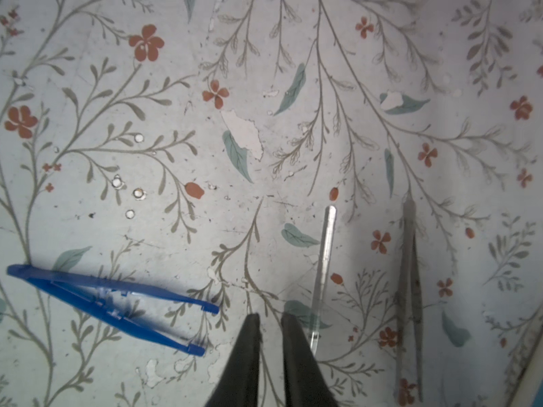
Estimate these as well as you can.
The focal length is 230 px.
In a pixel editor, which arrow, left or right, would you hold to drag a marker placed on the silvery tweezers seen at (403, 299) over to the blue tweezers seen at (111, 284)? left
Reading this photo left to right like a line of text, which comes first, the silvery tweezers seen at (403, 299) or the blue tweezers seen at (111, 284)? the blue tweezers
